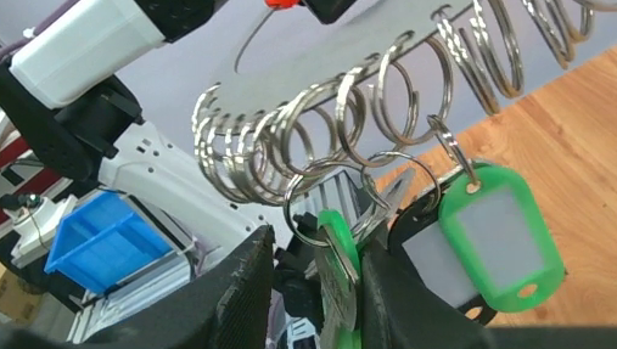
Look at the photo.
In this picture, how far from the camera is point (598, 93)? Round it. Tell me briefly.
The depth is 67cm.
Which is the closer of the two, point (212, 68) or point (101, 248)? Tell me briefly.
The closer one is point (212, 68).
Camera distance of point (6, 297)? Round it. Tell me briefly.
Estimated at 317cm.
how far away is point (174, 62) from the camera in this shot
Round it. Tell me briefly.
I'd say 75cm.
